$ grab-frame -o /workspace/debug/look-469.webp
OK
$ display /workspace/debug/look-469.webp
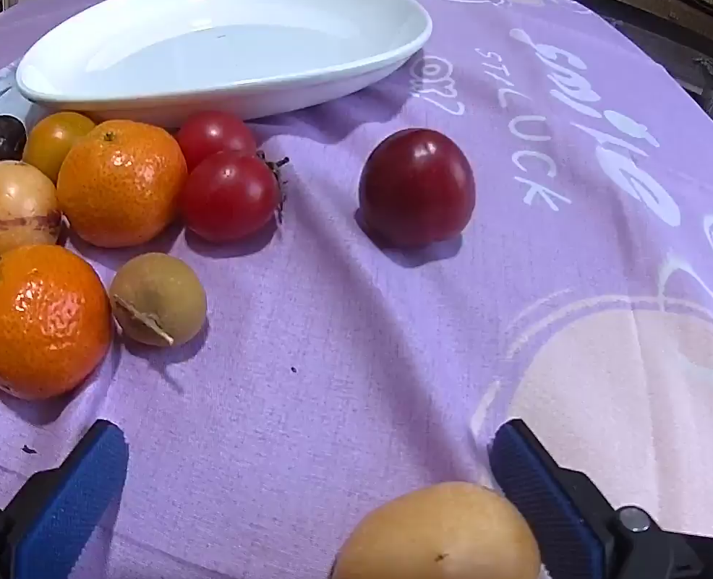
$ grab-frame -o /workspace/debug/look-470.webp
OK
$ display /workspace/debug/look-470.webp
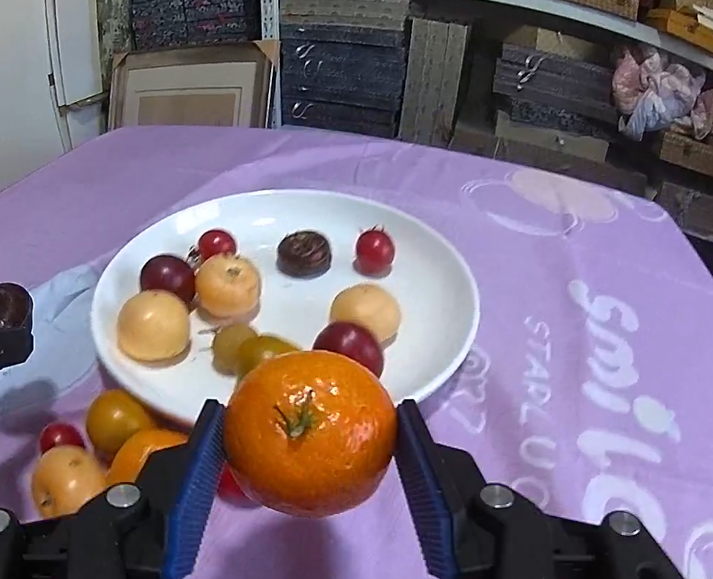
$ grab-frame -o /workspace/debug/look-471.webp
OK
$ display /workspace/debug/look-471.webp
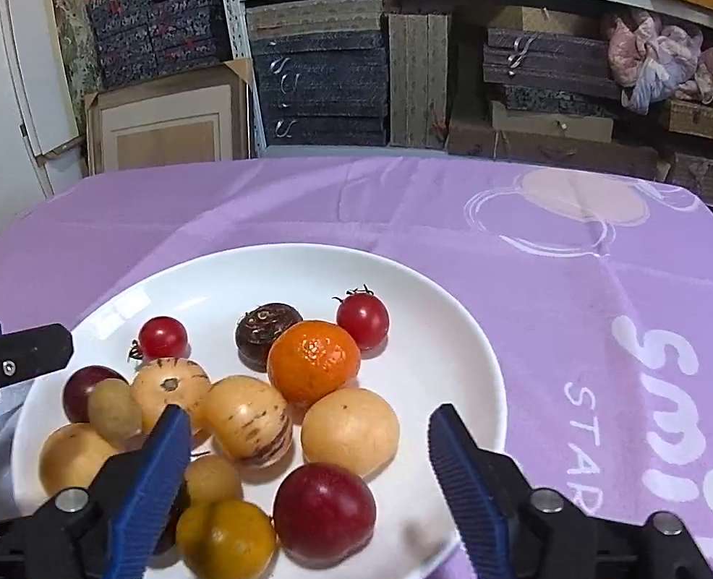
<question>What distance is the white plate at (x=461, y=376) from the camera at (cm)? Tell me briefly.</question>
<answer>About 22.1 cm.</answer>
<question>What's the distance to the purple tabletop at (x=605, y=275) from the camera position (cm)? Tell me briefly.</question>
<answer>Approximately 32.2 cm.</answer>
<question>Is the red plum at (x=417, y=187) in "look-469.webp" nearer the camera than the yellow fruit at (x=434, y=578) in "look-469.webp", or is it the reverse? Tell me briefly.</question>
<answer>The yellow fruit is nearer.</answer>
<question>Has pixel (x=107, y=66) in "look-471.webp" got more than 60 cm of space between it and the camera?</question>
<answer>yes</answer>
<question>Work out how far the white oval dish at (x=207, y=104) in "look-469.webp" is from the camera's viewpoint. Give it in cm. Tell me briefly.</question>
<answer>That's 15.9 cm.</answer>
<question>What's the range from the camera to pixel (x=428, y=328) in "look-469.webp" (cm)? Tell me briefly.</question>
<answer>That's 13.4 cm.</answer>
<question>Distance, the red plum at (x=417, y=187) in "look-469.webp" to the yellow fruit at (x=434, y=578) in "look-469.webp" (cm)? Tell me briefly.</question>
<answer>~11.0 cm</answer>
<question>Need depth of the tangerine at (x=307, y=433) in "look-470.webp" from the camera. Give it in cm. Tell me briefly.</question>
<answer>The depth is 9.6 cm.</answer>
